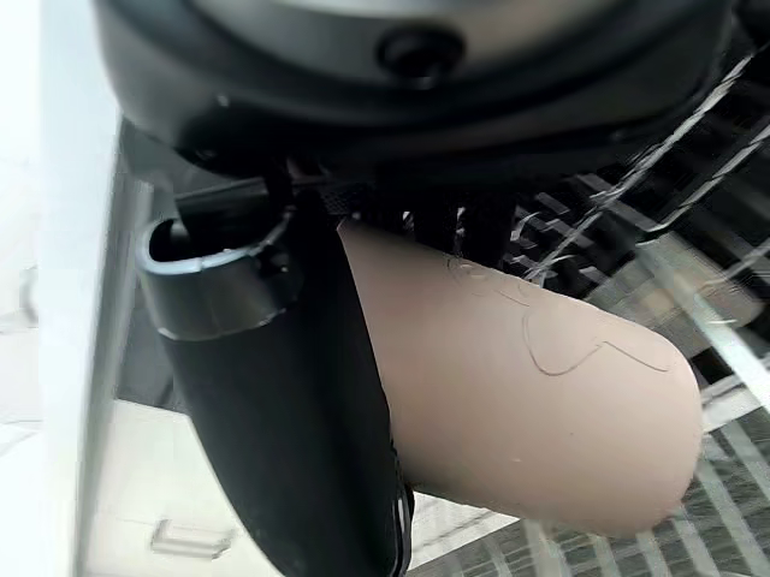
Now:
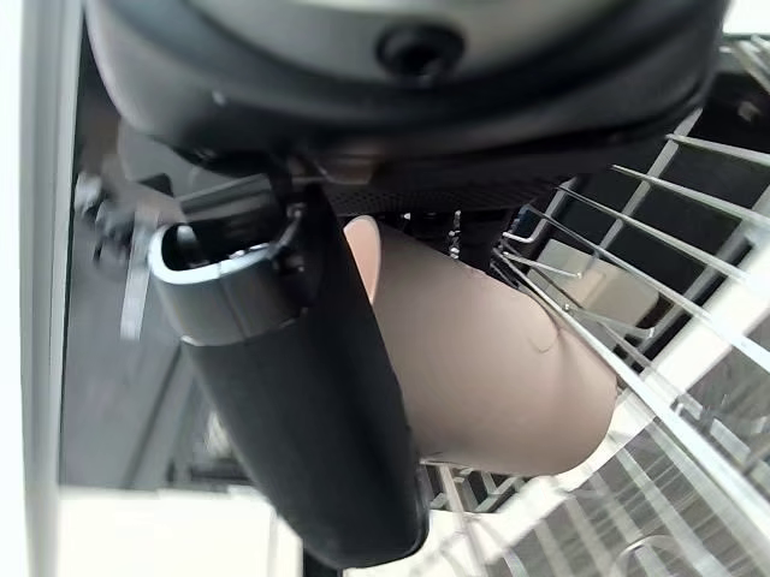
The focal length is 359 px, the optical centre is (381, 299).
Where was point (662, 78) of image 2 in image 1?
on the gripper
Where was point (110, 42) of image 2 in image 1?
on the gripper
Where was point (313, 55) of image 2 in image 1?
on the gripper
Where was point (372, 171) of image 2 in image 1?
on the gripper
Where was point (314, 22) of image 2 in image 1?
on the gripper
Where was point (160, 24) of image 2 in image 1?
on the gripper
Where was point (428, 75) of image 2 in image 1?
on the gripper
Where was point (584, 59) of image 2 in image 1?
on the gripper
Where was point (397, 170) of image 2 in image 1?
on the gripper
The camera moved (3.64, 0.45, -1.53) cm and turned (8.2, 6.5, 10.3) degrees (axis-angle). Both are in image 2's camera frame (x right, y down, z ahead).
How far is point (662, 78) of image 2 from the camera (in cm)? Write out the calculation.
Match in image 1: it moves with the camera, so can't triangulate
Depth ≈ 4.5 cm
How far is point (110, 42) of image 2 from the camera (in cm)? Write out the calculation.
Match in image 1: it moves with the camera, so can't triangulate
Depth ≈ 4.4 cm
